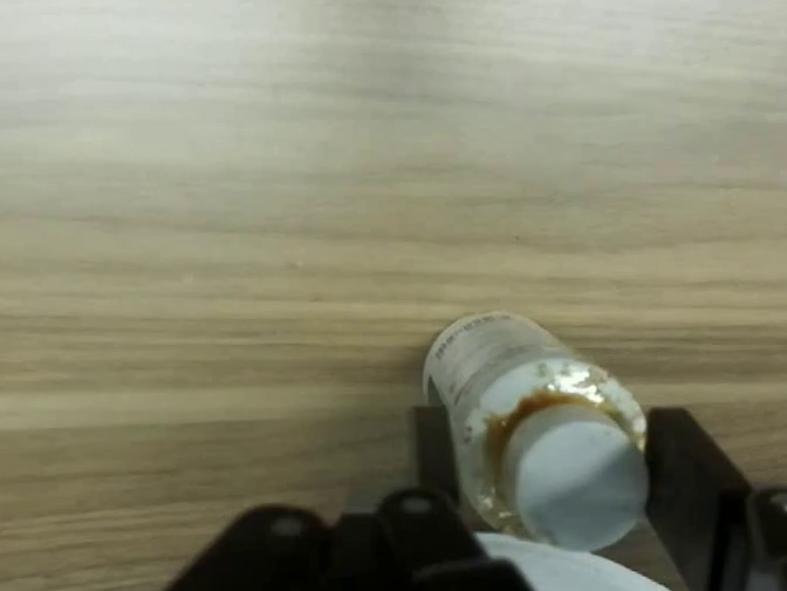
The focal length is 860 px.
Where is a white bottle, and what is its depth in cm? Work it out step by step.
Pixel: (547, 419)
Edges: (480, 514), (585, 360)
Apparent size = sqrt((585 - 480)^2 + (514 - 360)^2) = 186 px
Real size ≈ 4.0 cm
Depth = focal length * real size / apparent size = 860 * 4.0 / 186 = 18.5 cm
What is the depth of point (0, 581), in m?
0.260
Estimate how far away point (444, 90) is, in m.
0.244
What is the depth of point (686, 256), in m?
0.256
